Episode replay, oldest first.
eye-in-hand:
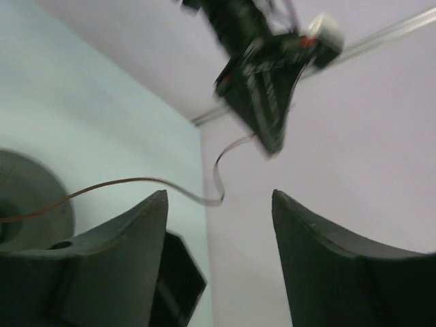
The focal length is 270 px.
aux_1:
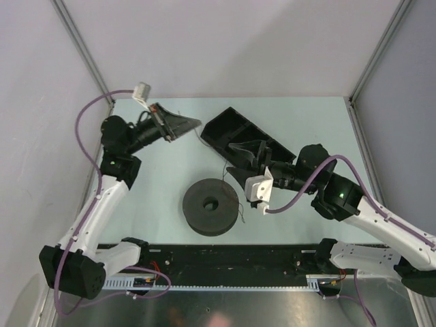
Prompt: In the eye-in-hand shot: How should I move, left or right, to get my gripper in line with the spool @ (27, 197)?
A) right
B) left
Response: B

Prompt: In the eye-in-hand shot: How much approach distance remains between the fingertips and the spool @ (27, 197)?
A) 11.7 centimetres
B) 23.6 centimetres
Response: A

